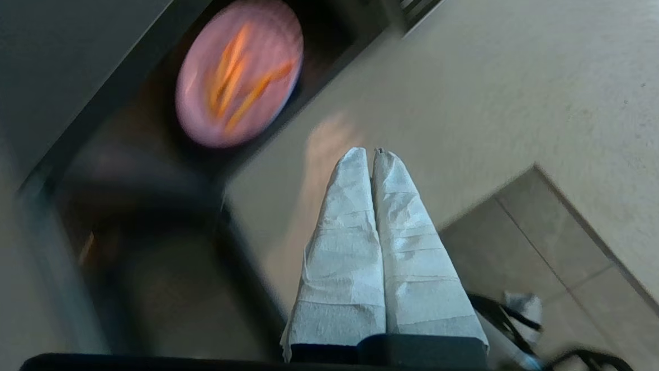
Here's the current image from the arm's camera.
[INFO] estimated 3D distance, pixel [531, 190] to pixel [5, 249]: 0.929 meters
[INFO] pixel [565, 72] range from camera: 0.411 meters
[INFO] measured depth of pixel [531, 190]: 0.419 meters
